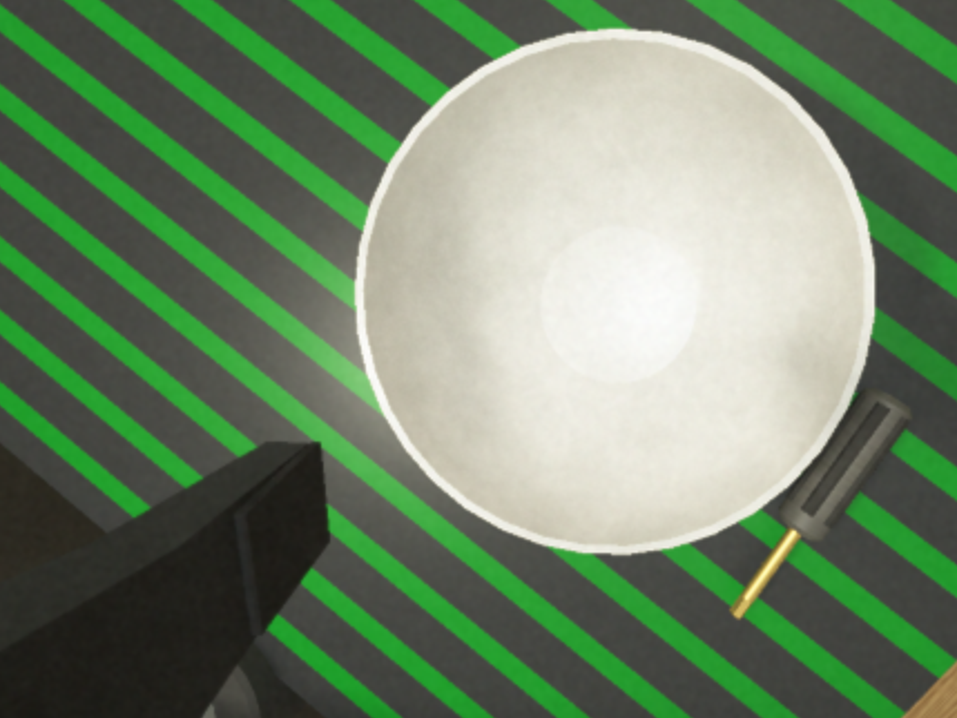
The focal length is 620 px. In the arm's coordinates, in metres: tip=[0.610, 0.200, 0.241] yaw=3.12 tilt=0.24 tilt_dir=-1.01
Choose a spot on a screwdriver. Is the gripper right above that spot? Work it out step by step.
Screwdriver: pixel (833, 480)
Spot straight below the gripper: (667, 378)
Offset right in the image ≈ 0.072 m
Offset up in the image ≈ -0.038 m
Image right, in the arm's axes = (cos(yaw), sin(yaw)) = (cos(3.12), sin(3.12)) = (-1.000, 0.022)
Image up, in the arm's axes = (-sin(yaw), cos(yaw)) = (-0.022, -1.000)
Move = offset right × image right + offset up × image up = 0.072 × (-1.000, 0.022) + (-0.038) × (-0.022, -1.000) = (-0.071, 0.040) m
New position = tip + move = (0.610, 0.200) + (-0.071, 0.040) = (0.539, 0.240) m
Distance to move = √((-0.071)² + 0.040²) = 0.081 m
Lined up (within 0.02 m)? 0.081 ≥ 0.02, so no
